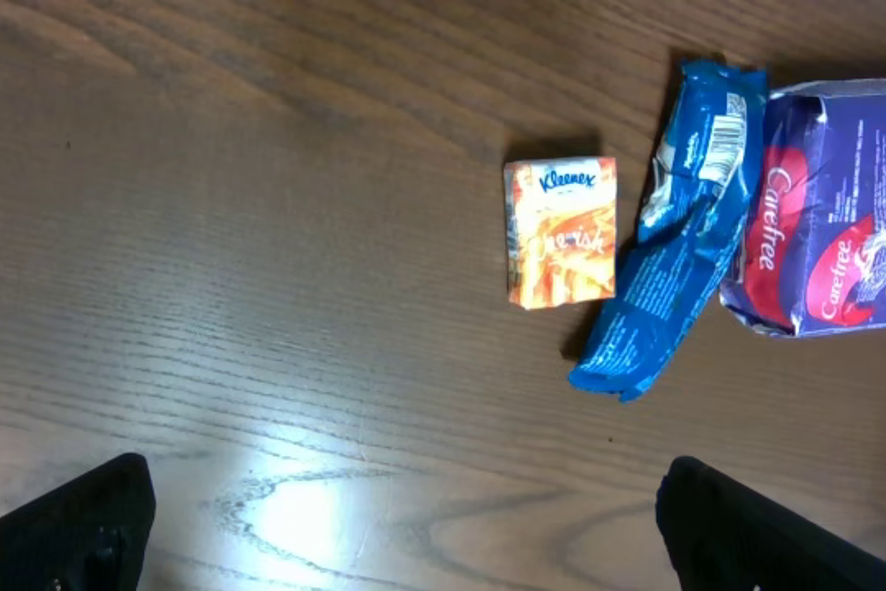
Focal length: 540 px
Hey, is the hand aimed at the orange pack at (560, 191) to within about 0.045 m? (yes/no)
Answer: no
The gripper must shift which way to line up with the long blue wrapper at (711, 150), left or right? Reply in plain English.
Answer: Relative to my fingers, the long blue wrapper at (711, 150) is on my right.
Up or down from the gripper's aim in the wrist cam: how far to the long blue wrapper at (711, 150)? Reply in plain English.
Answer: The up/down move of the end effector in its own frame that lines it up with the long blue wrapper at (711, 150) is 0.021 m up.
